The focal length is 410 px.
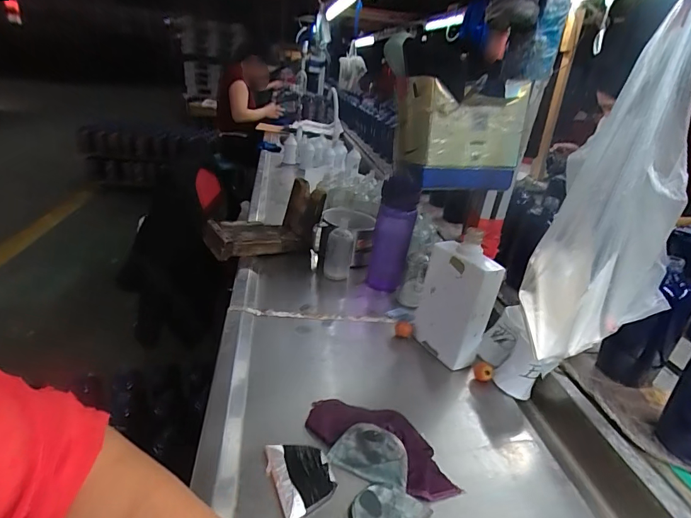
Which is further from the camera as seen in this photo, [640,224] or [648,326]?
[648,326]

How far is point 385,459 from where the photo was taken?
0.44 metres

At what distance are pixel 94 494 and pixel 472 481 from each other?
14.69 inches

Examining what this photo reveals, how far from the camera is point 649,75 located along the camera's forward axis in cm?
37.5

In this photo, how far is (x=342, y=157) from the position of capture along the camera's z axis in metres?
1.72

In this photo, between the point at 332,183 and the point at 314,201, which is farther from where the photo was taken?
the point at 332,183

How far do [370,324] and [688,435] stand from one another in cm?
44.2

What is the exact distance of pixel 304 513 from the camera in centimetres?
38.5

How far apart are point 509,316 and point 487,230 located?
0.14 m

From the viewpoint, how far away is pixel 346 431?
1.510ft

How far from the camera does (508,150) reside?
1.822 feet

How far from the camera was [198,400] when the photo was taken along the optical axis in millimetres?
1119

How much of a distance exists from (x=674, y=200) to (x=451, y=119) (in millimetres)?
257

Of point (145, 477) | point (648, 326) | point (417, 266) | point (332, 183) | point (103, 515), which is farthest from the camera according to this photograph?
point (332, 183)

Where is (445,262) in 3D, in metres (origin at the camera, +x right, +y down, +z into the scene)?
(0.149, 0.006, 0.623)

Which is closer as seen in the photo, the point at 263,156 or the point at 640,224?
the point at 640,224

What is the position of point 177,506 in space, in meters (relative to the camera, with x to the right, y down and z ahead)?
(-0.113, 0.167, 0.273)

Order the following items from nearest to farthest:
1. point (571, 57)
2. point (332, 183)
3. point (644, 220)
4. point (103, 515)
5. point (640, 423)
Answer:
point (103, 515), point (644, 220), point (640, 423), point (332, 183), point (571, 57)

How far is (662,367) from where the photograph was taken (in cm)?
61.8

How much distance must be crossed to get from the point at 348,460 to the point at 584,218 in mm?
346

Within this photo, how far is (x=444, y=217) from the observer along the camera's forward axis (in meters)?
1.30

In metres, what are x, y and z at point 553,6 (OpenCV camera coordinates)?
(0.267, -0.324, 0.548)

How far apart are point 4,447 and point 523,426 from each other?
22.15 inches
